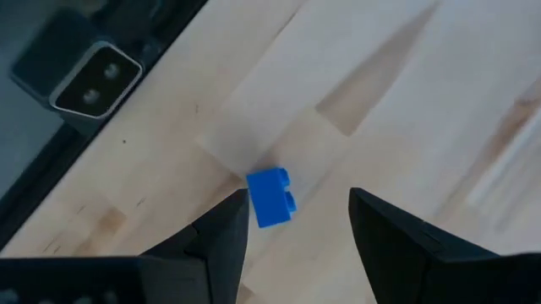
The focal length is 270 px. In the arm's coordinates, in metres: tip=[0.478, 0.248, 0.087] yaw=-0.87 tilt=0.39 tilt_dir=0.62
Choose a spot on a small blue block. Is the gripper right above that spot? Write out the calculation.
Small blue block: pixel (273, 201)
Where the gripper would land: (289, 187)
Gap right in the picture ≈ -0.009 m
Gap up in the picture ≈ -0.008 m
Picture right, in the arm's axes = (cos(yaw), sin(yaw)) = (cos(-0.87), sin(-0.87)) = (0.645, -0.764)
Picture up, in the arm's axes = (-sin(yaw), cos(yaw)) = (0.764, 0.645)
Move = gap right × picture right + gap up × picture up = -0.009 × (0.645, -0.764) + (-0.008) × (0.764, 0.645) = (-0.012, 0.002) m
Target = tip + move = (0.478, 0.248) + (-0.012, 0.002) = (0.466, 0.250) m
Distance to move = √((-0.012)² + 0.002²) = 0.012 m
Lined up (within 0.02 m)? 0.012 < 0.02, so yes
